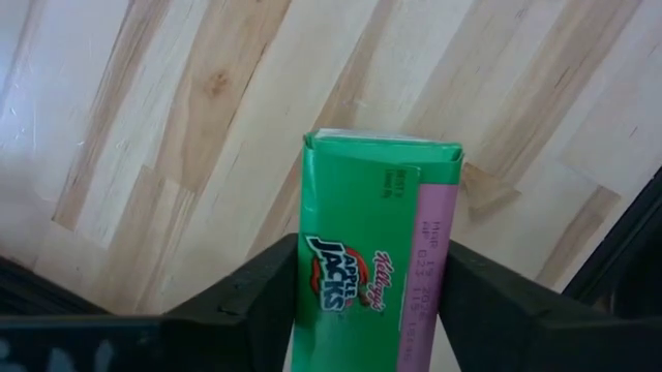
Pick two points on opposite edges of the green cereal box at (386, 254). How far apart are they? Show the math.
Actual size ≈ 3.9 cm
Endpoints: (298, 249), (444, 258)
Size in the image = √((444 - 298)² + (258 - 249)²) = 146 px
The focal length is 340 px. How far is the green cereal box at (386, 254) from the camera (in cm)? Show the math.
Distance = focal length · actual size / size in the image = 340 · 3.9 / 146 = 9.1 cm
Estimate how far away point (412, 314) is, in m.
0.089
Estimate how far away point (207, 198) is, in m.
0.220
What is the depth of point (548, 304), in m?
0.062
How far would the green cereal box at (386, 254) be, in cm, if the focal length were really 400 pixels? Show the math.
Distance = focal length · actual size / size in the image = 400 · 3.9 / 146 = 10.7 cm
